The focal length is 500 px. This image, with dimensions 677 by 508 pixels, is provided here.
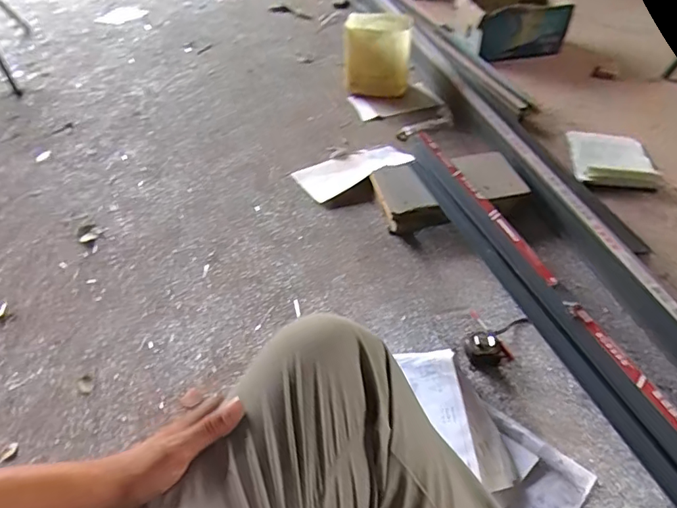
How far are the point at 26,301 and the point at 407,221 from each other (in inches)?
35.78

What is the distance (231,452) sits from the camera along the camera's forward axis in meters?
0.414

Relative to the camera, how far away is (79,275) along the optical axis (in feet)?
3.890

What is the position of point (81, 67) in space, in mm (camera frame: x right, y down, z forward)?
(-1088, -789, 2114)

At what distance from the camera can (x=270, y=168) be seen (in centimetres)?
149.0

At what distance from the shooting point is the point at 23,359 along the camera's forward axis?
1.020m

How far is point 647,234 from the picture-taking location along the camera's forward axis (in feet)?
3.971

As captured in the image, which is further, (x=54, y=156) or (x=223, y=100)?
(x=223, y=100)

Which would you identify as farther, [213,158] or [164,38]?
[164,38]

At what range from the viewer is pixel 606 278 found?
1.076 meters

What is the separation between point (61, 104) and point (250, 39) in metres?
0.855

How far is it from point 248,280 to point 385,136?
727 mm

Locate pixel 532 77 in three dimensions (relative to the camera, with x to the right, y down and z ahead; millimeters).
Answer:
(793, -722, 2045)

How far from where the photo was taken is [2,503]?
0.372 metres

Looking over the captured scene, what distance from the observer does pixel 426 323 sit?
3.444ft

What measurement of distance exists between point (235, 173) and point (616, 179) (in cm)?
106.2

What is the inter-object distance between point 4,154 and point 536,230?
62.94 inches

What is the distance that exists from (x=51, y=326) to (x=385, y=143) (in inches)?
41.65

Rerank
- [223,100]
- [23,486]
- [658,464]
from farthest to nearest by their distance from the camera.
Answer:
[223,100] → [658,464] → [23,486]

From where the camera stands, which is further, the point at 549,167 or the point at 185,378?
the point at 549,167

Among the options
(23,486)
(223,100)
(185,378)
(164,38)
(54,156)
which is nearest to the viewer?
(23,486)

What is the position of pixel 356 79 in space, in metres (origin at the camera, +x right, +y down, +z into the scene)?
(0.061, -0.590, 1.697)

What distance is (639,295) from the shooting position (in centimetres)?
100.6
